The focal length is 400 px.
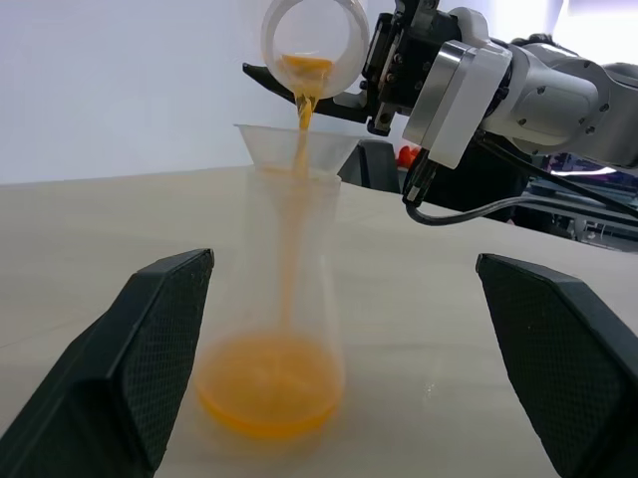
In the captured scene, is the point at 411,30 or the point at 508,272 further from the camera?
the point at 411,30

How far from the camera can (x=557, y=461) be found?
0.068 meters

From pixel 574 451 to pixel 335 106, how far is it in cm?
20.8

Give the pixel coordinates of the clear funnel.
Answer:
[292, 148]

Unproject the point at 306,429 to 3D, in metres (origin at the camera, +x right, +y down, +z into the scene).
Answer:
(-0.007, 0.104, 0.216)

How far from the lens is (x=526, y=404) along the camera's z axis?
77mm

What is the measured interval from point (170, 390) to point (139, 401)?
0.040ft

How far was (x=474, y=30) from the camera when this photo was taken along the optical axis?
0.191 m

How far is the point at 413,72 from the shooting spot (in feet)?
0.656

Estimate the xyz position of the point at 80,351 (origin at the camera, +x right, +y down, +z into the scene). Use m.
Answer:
(-0.036, 0.017, 0.058)

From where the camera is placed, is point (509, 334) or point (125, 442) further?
point (509, 334)

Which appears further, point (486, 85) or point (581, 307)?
point (486, 85)

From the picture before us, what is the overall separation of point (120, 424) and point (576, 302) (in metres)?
0.078

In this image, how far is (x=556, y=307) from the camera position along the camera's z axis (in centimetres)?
7.1

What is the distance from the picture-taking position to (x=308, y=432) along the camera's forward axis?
21.5 centimetres

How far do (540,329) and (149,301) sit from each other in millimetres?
72

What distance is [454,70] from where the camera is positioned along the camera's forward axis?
169 millimetres

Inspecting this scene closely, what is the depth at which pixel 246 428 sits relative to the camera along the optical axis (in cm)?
20.4
